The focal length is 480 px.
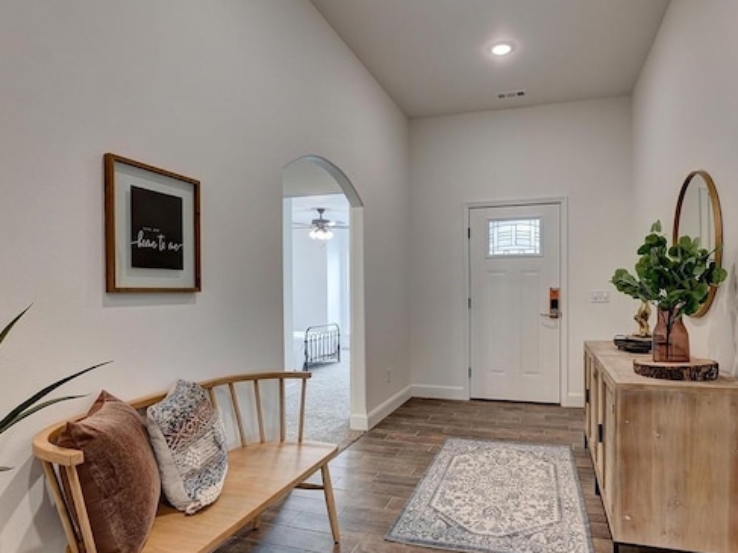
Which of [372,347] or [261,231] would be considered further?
[372,347]

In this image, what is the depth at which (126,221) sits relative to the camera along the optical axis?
1871 mm

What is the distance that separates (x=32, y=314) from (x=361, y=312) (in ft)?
8.76

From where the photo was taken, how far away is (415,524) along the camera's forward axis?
2387mm

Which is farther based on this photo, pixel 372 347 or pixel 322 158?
pixel 372 347

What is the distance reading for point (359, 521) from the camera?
2449mm

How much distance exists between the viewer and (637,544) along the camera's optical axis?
1.87m

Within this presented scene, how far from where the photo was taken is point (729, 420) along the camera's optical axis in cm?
179

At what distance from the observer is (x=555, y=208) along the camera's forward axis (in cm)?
473

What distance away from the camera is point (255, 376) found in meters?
2.42

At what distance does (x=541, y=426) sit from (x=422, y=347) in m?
1.56

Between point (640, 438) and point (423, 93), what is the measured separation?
365 centimetres

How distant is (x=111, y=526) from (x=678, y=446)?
6.58ft

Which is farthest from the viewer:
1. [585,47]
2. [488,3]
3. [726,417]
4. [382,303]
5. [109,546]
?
[382,303]

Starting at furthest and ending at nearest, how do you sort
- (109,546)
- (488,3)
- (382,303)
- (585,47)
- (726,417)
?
(382,303), (585,47), (488,3), (726,417), (109,546)

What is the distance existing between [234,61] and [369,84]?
1.95 metres

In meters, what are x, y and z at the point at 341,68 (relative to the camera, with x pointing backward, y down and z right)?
(-3.67, -1.55, -0.20)

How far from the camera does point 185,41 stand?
2172mm

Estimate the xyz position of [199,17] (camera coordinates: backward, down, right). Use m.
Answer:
(-2.25, -1.17, -0.76)

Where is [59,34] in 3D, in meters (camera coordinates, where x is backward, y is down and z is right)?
(-1.64, -0.79, -1.00)

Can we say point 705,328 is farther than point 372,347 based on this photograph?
No

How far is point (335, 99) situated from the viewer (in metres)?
3.57

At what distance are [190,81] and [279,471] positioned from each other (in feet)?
5.70
